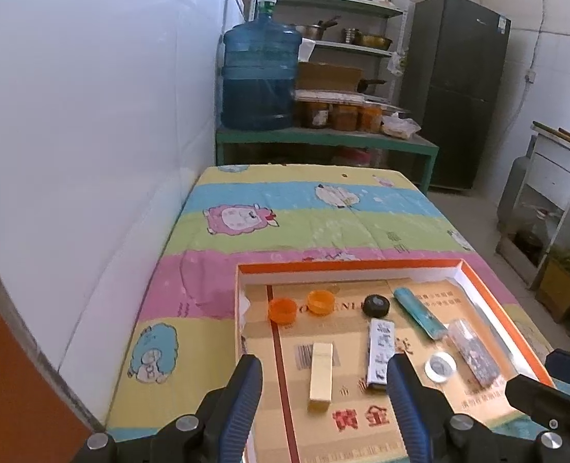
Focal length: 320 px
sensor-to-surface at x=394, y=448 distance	19.7 centimetres
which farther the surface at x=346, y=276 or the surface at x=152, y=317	the surface at x=346, y=276
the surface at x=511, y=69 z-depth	166.5 centimetres
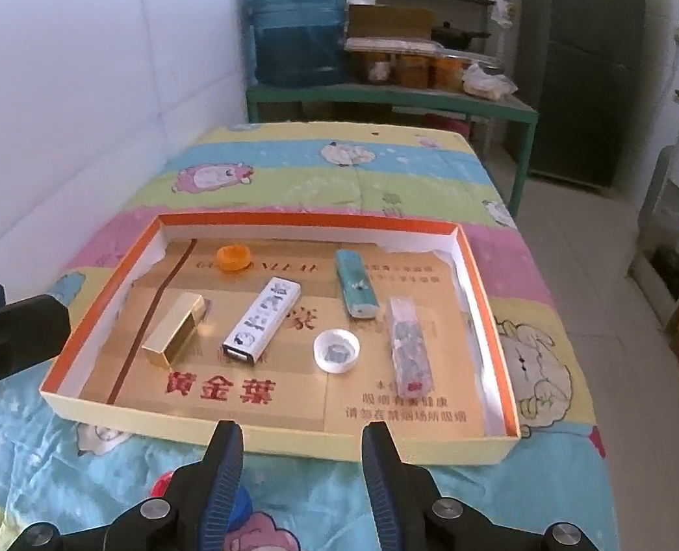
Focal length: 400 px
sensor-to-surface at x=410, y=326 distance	27.3 centimetres
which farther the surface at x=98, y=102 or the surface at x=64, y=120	the surface at x=98, y=102
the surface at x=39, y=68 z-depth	29.2 centimetres
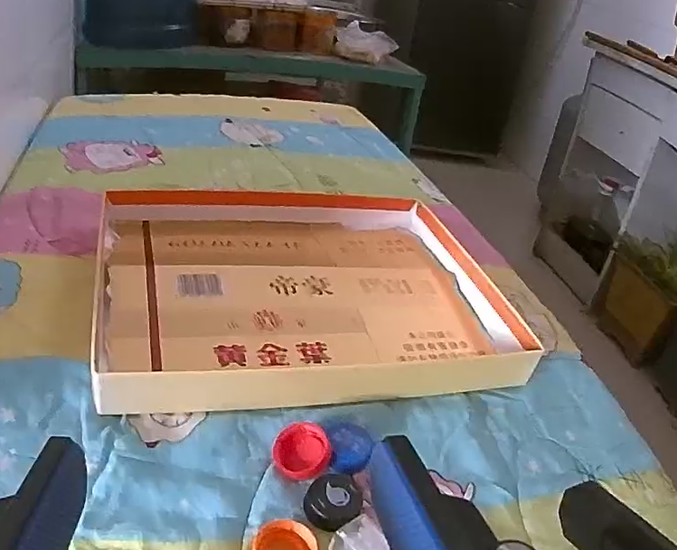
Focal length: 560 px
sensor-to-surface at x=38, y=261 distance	39.1 centimetres
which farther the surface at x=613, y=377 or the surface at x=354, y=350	the surface at x=613, y=377
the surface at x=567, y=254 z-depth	166.3 centimetres
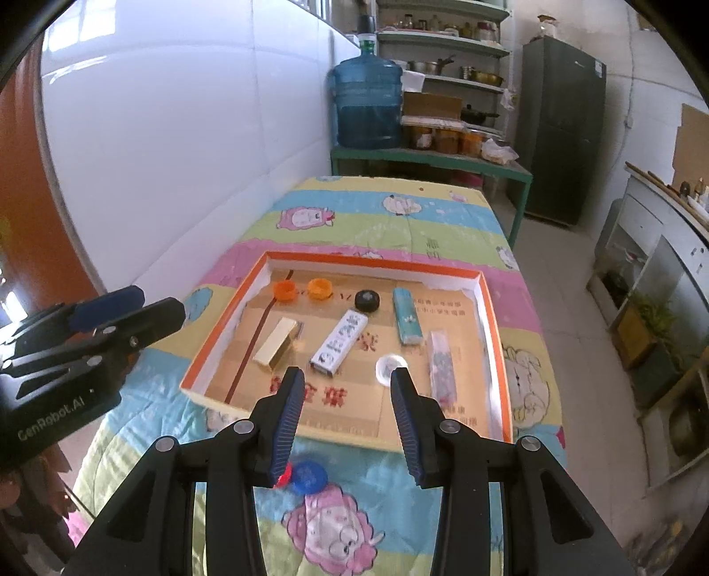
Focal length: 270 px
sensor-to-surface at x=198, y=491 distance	17.1 centimetres
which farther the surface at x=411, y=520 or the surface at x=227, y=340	the surface at x=227, y=340
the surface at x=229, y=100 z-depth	35.4 centimetres
